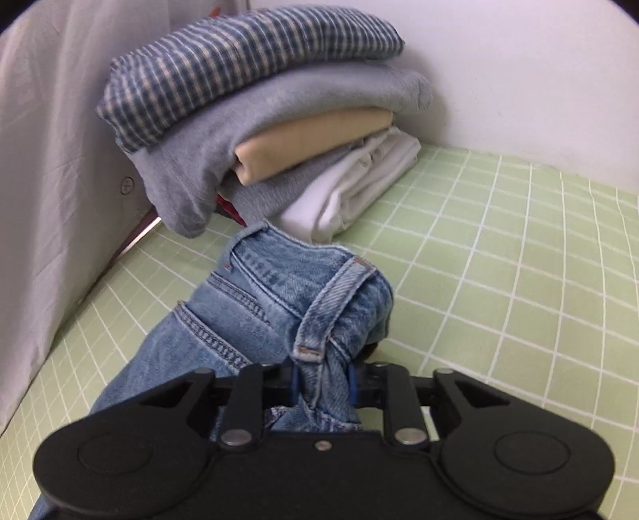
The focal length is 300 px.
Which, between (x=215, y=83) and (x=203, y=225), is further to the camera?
(x=203, y=225)

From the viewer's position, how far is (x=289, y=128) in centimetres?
21.1

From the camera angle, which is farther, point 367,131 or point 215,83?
point 367,131

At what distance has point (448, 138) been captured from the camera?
372 mm

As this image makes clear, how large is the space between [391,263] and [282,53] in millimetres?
203

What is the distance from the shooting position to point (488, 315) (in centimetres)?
20.0

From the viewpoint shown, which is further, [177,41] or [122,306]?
[122,306]

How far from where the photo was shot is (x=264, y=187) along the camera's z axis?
0.796ft

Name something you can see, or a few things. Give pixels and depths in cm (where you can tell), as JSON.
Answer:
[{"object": "jeans", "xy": [288, 296]}, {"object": "green sheet", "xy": [519, 280], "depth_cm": 21.2}]

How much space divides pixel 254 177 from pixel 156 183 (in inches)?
3.69

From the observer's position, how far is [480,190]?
29.9 centimetres

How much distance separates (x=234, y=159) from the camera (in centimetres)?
20.8

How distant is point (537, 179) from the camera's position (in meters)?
0.292

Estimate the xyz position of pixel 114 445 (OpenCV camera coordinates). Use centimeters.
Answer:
(-4.5, 3.5, 4.4)

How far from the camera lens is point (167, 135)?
0.661 ft

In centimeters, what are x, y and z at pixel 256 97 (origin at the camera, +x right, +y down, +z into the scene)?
(-5.4, -13.9, 19.5)

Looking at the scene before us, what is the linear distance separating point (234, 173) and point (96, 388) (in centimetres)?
26.4

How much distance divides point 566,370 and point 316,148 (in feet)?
0.869
